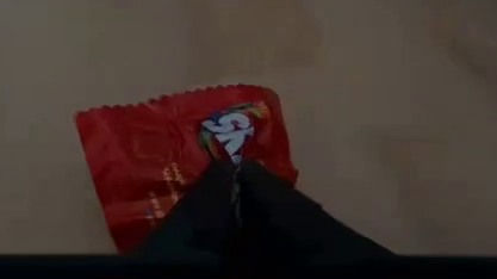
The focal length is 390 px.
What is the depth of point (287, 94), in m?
0.153
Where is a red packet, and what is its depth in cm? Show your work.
Position in the image: (154, 140)
Opposite edges: (95, 184), (284, 127)
Size in the image = sqrt((284 - 95)^2 + (184 - 127)^2) = 197 px
True size ≈ 6.0 cm
Depth = focal length * true size / size in the image = 390 * 6.0 / 197 = 11.9 cm
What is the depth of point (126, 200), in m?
0.107
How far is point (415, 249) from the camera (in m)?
0.115
